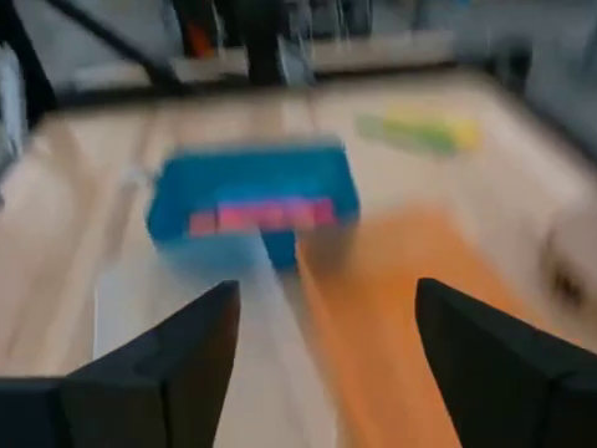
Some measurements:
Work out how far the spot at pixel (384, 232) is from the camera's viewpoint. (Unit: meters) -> 0.350 m
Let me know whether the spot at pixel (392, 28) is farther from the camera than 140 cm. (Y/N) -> Y
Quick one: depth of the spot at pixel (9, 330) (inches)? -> 13.2 in
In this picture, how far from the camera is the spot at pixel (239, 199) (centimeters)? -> 43.5 cm
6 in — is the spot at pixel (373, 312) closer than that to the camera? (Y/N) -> N
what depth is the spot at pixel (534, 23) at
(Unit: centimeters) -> 342.3 cm
